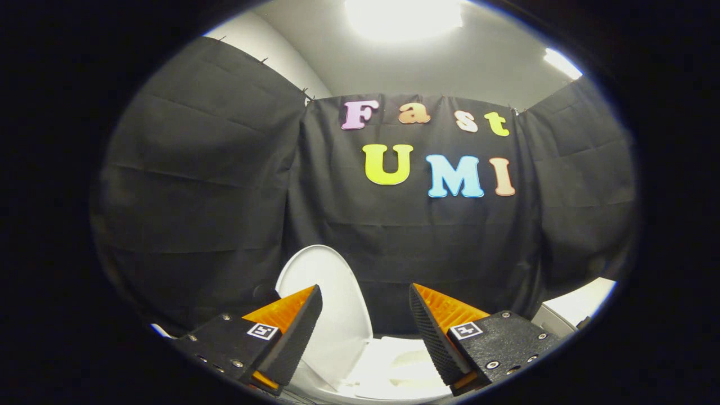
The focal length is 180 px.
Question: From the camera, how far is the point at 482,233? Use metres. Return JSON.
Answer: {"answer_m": 0.987}

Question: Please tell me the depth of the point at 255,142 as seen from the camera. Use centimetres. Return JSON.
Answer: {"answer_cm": 88.3}

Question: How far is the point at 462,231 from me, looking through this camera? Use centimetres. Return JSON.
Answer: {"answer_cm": 100.5}

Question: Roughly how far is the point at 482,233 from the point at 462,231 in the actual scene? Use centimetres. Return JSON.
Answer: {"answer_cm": 15.0}

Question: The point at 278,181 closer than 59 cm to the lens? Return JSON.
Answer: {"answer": false}

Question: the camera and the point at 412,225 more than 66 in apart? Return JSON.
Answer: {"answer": false}

